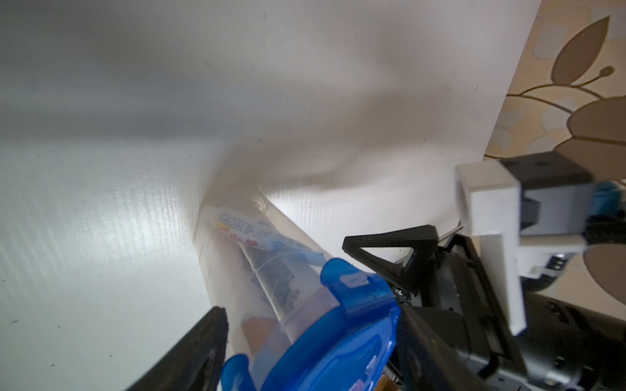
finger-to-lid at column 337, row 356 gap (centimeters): 2.6
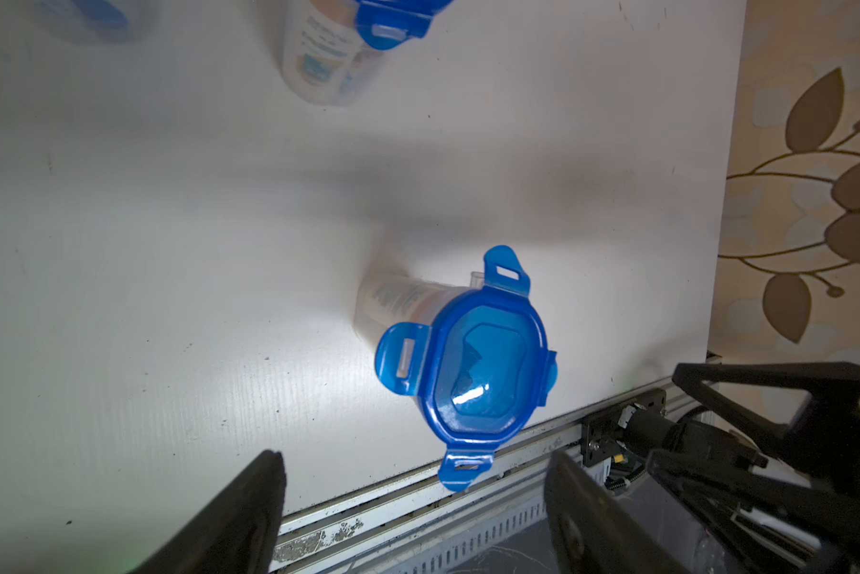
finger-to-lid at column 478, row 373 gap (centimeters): 8.5
